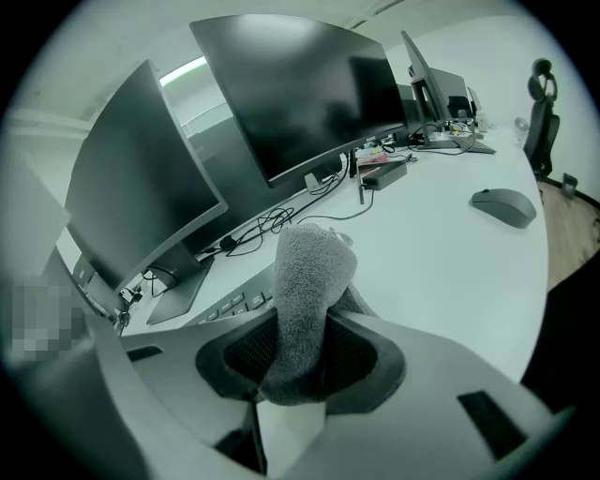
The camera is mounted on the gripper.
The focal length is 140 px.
From the surface at 202,296 to the cloth at 309,273 it is 0.268 m.
Measured from the camera, the closer of the surface at 396,193 and the surface at 312,244 is the surface at 312,244.
When the surface at 202,296 and the surface at 263,369 are compared by distance to the camera, the closer is the surface at 263,369.
As far as I can tell, the cloth at 309,273 is 0.098 m from the camera.
The depth of the surface at 414,262 minus the depth of the surface at 320,288 comes out to 0.035 m.
Looking through the camera, the surface at 430,237 is about 0.141 m away.
